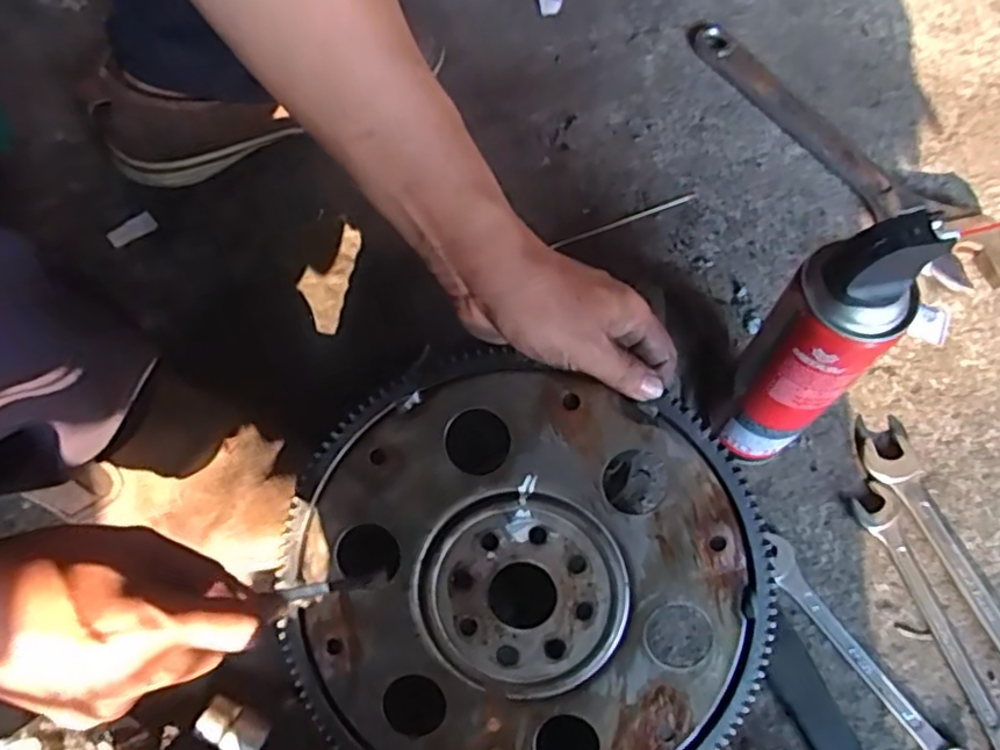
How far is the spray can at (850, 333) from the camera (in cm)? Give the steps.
Endpoints: (938, 217), (717, 438)
Physical size ≈ 19.2 cm
Size in the image = √((938 - 717)² + (438 - 217)²) = 313 px
Focal length ≈ 700 px
Distance = focal length × physical size / size in the image = 700 × 19.2 / 313 = 42.9 cm
